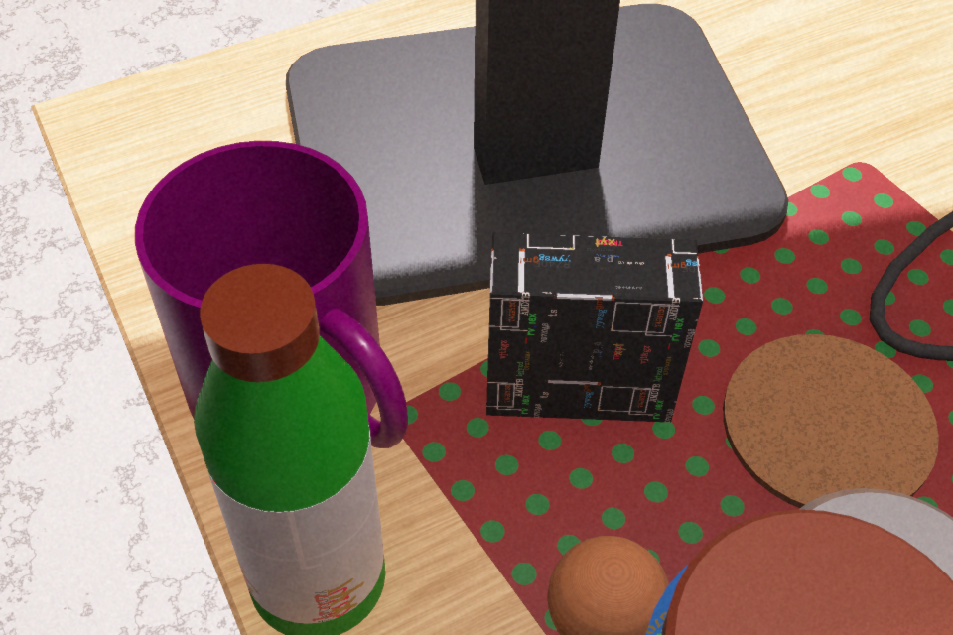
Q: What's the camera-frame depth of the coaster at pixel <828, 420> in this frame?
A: About 47.5 cm
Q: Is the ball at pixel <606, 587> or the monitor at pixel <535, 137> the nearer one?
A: The ball
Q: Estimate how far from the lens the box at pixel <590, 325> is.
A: About 42.9 cm
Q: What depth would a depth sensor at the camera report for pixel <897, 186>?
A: About 56.2 cm
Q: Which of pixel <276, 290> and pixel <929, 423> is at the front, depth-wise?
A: Pixel <276, 290>
